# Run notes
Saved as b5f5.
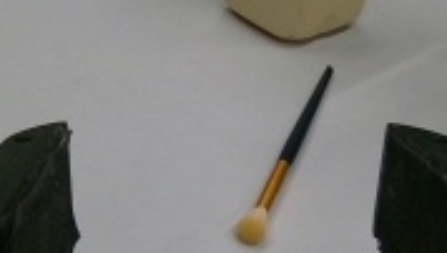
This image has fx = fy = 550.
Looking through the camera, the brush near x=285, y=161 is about 26 cm away.
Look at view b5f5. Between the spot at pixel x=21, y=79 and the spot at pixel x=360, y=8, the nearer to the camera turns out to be the spot at pixel x=21, y=79.
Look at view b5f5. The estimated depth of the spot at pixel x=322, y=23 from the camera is 37 cm.
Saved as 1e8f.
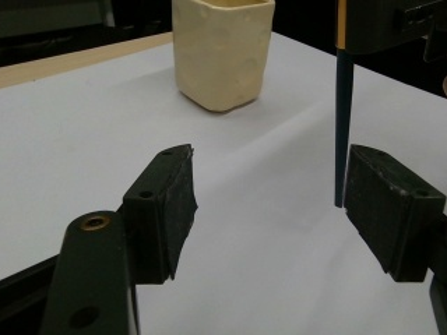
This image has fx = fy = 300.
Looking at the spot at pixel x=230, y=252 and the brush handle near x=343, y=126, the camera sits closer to the brush handle near x=343, y=126.
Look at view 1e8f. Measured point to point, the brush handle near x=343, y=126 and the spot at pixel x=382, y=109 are 26 cm apart.
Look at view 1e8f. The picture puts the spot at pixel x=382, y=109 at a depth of 37 cm.
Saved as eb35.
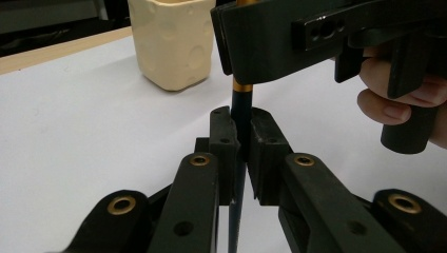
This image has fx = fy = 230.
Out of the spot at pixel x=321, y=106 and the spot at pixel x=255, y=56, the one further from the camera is the spot at pixel x=321, y=106.
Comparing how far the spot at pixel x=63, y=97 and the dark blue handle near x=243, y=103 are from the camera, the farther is the spot at pixel x=63, y=97.
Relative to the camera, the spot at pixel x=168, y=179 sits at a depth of 21 cm.
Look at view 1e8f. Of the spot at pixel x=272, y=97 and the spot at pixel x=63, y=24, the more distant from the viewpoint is the spot at pixel x=63, y=24.
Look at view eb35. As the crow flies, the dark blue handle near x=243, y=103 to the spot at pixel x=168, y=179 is 14 cm.
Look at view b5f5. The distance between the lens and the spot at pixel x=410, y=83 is 35 cm.
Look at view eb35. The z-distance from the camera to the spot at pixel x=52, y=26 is 140 cm.
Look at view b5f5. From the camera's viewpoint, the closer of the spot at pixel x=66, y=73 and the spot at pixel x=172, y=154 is the spot at pixel x=172, y=154.
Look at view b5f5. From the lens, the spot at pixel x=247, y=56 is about 36 cm away.
